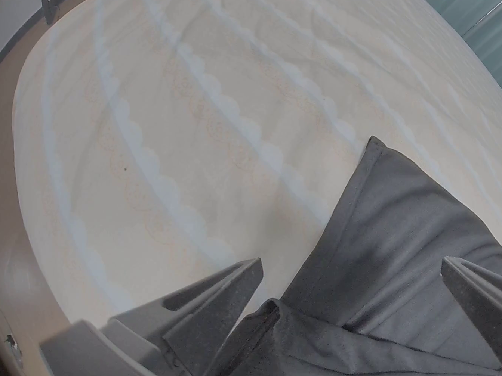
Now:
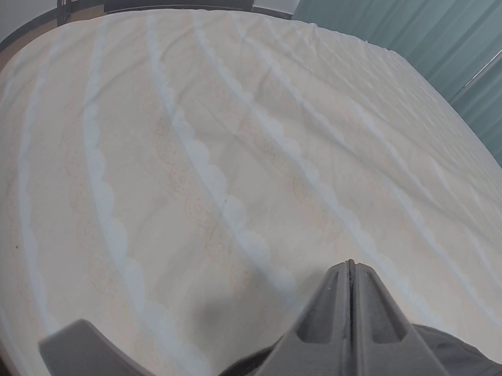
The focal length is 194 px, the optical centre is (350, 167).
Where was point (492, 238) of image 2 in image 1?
[498, 155]
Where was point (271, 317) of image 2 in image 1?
[361, 172]
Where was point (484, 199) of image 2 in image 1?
[492, 124]
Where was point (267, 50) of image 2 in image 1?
out of view
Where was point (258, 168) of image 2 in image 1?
[335, 81]
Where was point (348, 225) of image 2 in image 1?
[397, 121]
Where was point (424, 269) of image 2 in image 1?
[447, 159]
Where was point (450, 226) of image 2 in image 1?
[464, 135]
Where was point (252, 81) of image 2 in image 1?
[305, 20]
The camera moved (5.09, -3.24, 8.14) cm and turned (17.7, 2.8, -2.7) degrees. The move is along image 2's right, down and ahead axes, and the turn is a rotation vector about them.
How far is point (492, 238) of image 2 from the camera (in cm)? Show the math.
In image 1: (498, 155)
Lens distortion: too large to triangulate
Depth by eye ~ 33.0 cm
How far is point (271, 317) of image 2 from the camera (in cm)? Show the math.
In image 1: (361, 172)
Lens distortion: too large to triangulate
Depth by eye ~ 10.0 cm
